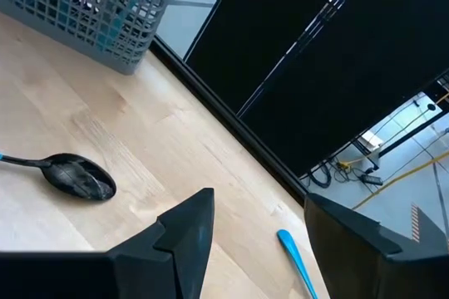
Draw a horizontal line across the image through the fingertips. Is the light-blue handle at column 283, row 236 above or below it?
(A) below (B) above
(A)
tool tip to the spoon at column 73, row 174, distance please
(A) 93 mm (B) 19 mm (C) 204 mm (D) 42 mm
(C)
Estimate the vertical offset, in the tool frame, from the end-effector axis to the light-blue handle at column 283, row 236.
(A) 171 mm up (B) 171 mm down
(B)
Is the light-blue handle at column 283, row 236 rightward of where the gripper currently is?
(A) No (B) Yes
(B)
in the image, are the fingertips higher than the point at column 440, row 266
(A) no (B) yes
(B)
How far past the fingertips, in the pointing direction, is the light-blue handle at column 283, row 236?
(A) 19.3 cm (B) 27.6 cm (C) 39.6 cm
(A)
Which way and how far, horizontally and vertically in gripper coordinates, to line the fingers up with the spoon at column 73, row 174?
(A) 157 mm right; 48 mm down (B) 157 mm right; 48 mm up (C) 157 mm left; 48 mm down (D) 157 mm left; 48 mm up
(C)
